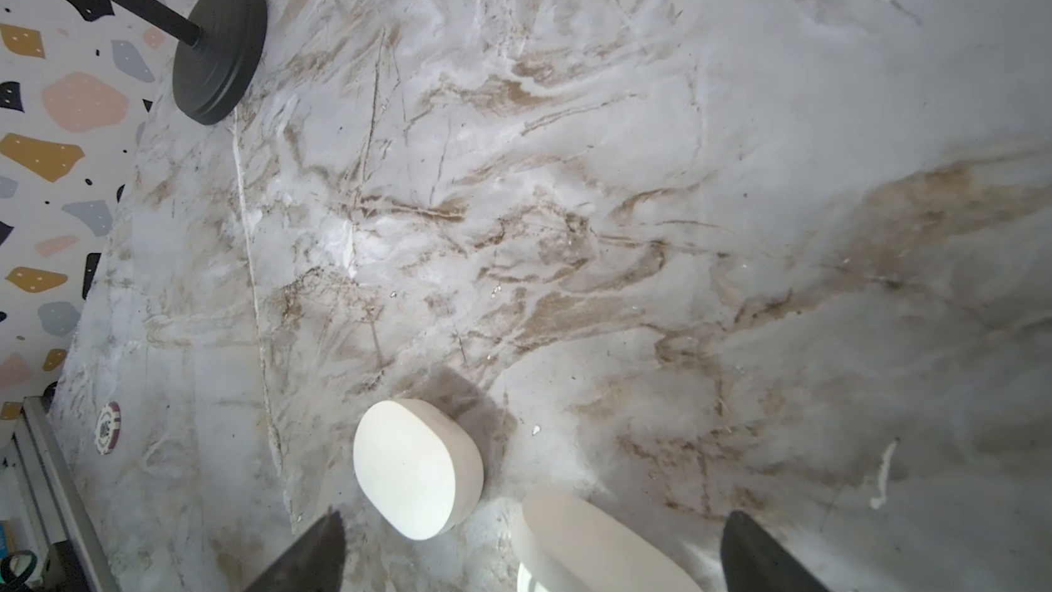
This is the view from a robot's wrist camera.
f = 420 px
will need to grip the white charging case at pixel (418,468), how wide is it -> approx. 2.4 inches
What's the camera depth reading for the white charging case at pixel (418,468)? -> approx. 6.6 inches
